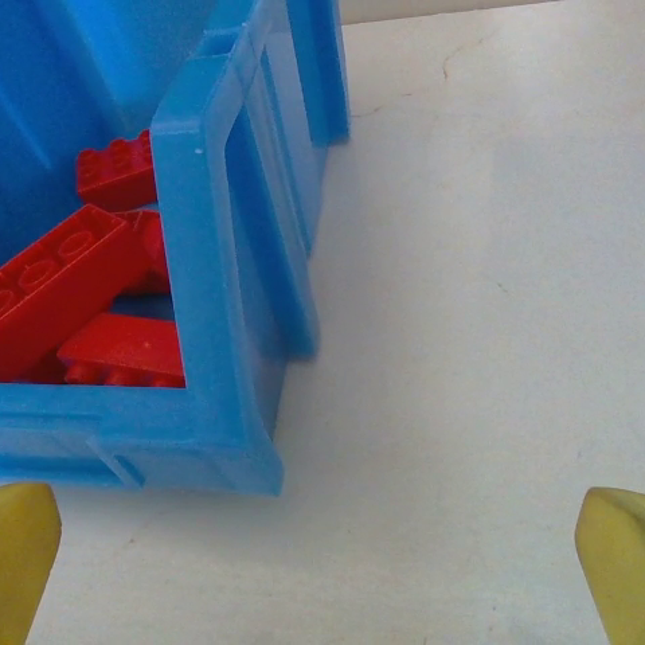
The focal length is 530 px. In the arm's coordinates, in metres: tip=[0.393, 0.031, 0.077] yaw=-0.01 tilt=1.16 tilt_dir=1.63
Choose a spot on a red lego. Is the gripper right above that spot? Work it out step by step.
Red lego: pixel (118, 350)
Where the gripper would land: (357, 595)
Gap right in the image: about -0.071 m
Gap up in the image: about 0.066 m
Image right, in the arm's axes = (cos(yaw), sin(yaw)) = (cos(-0.01), sin(-0.01)) = (1.000, -0.010)
Image up, in the arm's axes = (-sin(yaw), cos(yaw)) = (0.010, 1.000)
Move = gap right * image right + gap up * image up = -0.071 * (1.000, -0.010) + 0.066 * (0.010, 1.000) = (-0.070, 0.067) m
New position = tip + move = (0.393, 0.031) + (-0.070, 0.067) = (0.323, 0.098) m
Length of the move = sqrt((-0.070)^2 + 0.067^2) = 0.097 m
Lined up (within 0.02 m)? 0.097 >= 0.02, so no
